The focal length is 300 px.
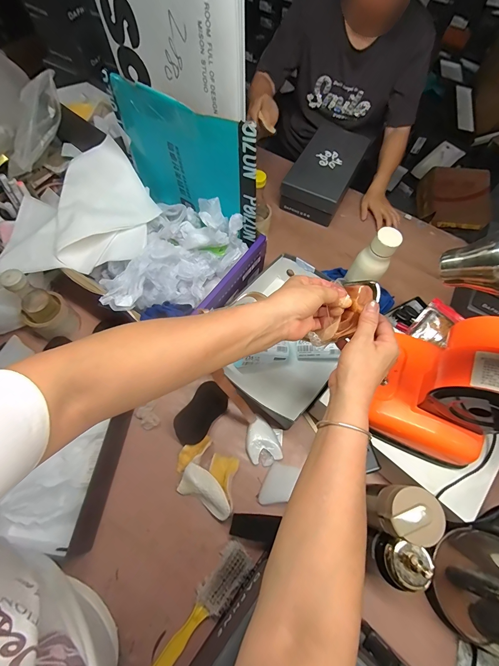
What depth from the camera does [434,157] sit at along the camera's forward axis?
74.52 inches

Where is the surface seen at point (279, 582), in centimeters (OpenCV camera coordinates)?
(2.6, 21.5, 26.3)

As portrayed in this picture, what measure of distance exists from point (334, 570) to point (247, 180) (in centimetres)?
57.8

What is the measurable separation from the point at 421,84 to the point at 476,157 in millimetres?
1375

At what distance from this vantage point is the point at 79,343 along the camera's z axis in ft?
0.841

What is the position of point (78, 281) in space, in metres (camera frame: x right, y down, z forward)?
(-0.344, -0.103, 0.615)

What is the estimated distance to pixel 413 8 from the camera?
735mm

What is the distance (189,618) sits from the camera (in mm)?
490

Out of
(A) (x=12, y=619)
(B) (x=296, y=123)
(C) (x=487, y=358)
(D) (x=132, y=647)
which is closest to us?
(A) (x=12, y=619)

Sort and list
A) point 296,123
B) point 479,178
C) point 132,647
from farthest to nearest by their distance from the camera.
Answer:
point 479,178 > point 296,123 > point 132,647

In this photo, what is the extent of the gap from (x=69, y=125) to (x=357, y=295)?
33.20 inches

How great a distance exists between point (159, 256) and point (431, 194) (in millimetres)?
1749

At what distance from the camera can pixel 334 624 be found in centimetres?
23.1

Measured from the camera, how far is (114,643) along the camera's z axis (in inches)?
17.55

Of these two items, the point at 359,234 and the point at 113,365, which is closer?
the point at 113,365

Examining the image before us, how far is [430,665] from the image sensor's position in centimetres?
48.1

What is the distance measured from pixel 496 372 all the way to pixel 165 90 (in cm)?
66.3

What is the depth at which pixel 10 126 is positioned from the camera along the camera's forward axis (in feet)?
2.278

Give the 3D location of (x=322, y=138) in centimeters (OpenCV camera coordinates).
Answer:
(21.4, -56.9, 89.5)

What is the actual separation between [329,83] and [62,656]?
126.3cm

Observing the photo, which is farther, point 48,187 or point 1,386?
point 48,187

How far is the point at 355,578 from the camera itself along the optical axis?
9.96 inches
